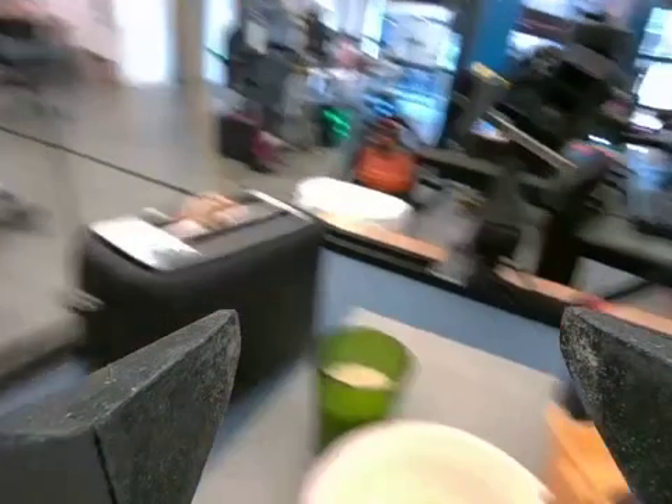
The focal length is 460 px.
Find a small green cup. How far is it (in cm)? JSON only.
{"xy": [363, 356], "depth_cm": 44.4}
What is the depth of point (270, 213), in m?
0.511
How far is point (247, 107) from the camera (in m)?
3.955
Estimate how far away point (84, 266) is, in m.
0.396
